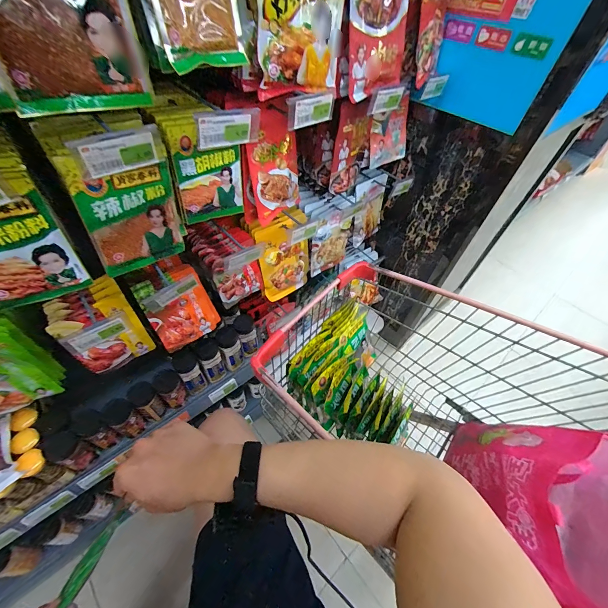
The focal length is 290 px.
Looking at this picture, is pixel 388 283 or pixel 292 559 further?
pixel 388 283

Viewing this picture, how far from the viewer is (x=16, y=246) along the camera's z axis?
382 mm

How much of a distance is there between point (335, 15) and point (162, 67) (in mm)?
291

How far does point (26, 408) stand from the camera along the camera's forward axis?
59.6 centimetres

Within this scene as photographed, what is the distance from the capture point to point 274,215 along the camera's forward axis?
68.3 centimetres

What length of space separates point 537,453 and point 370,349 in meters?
0.391

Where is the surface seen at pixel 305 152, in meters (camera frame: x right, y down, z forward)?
(0.005, -0.390, 0.741)

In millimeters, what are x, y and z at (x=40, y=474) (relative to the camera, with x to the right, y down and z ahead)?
(-518, 335, 564)

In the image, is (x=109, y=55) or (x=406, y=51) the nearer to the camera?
(x=109, y=55)

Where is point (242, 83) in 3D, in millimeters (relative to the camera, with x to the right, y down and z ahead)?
(-103, -368, 480)

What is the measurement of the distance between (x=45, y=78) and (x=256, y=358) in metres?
0.417

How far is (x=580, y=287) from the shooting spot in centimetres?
177.2

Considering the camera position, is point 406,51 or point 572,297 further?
point 572,297

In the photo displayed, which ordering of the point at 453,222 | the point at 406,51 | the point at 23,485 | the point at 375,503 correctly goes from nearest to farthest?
the point at 375,503 < the point at 23,485 < the point at 406,51 < the point at 453,222

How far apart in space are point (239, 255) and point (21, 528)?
703 mm

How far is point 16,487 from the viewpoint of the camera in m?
0.543

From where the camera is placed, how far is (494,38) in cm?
60.6

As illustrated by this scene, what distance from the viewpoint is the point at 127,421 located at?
63.5 centimetres

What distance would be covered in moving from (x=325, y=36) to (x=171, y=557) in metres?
1.344

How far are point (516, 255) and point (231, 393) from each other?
6.519ft

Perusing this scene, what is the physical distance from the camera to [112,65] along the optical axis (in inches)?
12.44

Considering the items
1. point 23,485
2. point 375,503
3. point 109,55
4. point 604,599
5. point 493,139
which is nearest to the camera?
point 375,503

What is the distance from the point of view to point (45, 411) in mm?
612
